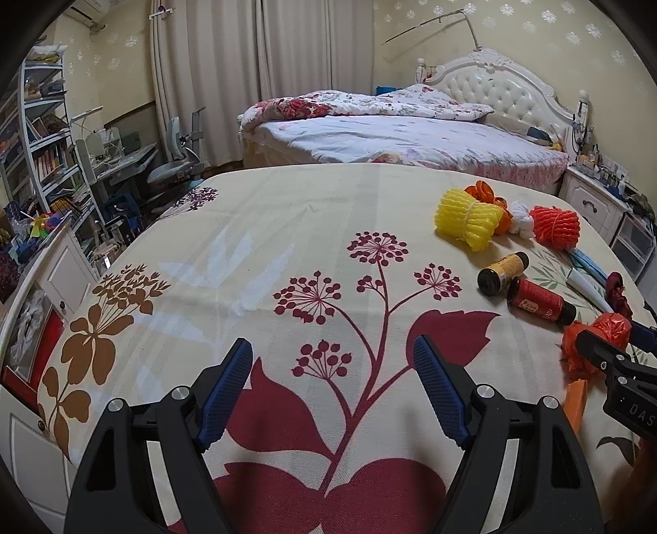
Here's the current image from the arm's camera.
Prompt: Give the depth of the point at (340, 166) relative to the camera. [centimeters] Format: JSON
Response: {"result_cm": 41.2}

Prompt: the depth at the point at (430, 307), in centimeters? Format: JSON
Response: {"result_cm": 17.7}

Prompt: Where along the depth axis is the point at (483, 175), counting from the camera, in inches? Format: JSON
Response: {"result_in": 24.9}

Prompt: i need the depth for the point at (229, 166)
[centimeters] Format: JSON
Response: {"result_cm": 240.1}

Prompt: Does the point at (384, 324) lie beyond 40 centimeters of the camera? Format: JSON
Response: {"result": false}

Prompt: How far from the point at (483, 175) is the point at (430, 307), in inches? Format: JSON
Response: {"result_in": 27.1}

